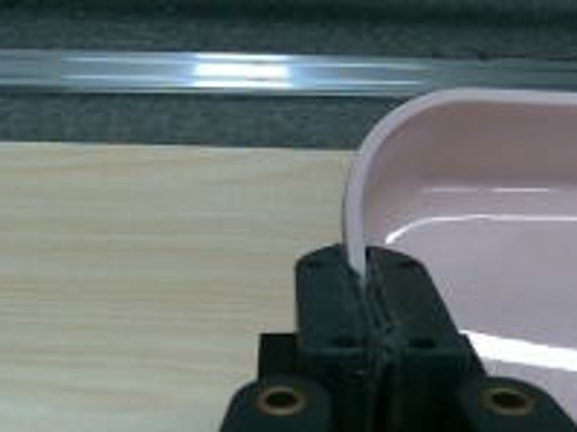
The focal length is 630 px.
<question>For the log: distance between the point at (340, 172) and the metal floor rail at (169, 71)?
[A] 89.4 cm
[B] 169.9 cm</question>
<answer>[A]</answer>
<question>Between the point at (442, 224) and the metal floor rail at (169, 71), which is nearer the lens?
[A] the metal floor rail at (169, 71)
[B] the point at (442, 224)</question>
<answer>[B]</answer>
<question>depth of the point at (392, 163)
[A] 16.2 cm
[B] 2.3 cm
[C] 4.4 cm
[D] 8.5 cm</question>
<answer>[A]</answer>
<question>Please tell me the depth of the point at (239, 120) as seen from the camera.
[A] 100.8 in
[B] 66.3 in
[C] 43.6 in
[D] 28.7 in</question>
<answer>[C]</answer>
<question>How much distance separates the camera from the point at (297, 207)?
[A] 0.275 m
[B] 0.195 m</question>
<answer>[A]</answer>
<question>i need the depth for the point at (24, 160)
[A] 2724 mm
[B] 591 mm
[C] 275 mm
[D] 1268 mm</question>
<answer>[C]</answer>
